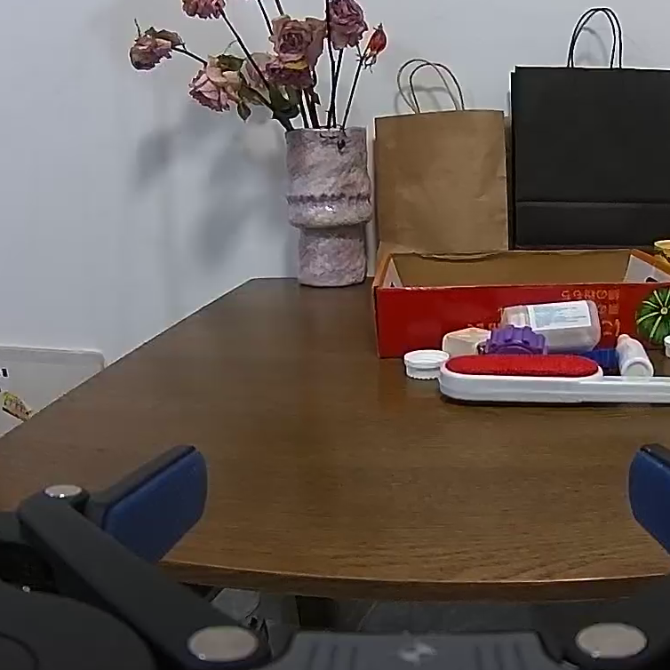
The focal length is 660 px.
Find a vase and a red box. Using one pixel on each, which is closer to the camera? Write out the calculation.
Vase: pixel (326, 161), depth ~ 95.8 cm
Red box: pixel (425, 298), depth ~ 64.1 cm
Comparison: 64.1 < 95.8
Answer: red box
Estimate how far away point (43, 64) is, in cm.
109.8
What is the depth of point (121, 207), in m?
1.14
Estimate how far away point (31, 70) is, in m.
1.10
